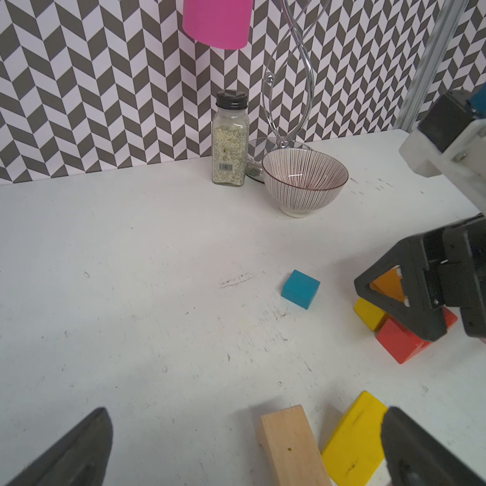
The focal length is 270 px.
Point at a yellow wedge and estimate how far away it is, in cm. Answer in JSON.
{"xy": [352, 438], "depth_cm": 17.8}
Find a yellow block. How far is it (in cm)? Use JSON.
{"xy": [367, 313], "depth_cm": 26.2}
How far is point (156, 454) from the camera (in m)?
0.180
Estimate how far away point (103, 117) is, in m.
0.414
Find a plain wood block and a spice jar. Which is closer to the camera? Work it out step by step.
Plain wood block: pixel (289, 446), depth ≈ 16.5 cm
Spice jar: pixel (230, 143), depth ≈ 38.3 cm
Comparison: 16.5 < 38.3
Closer: plain wood block
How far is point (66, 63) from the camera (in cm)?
36.0
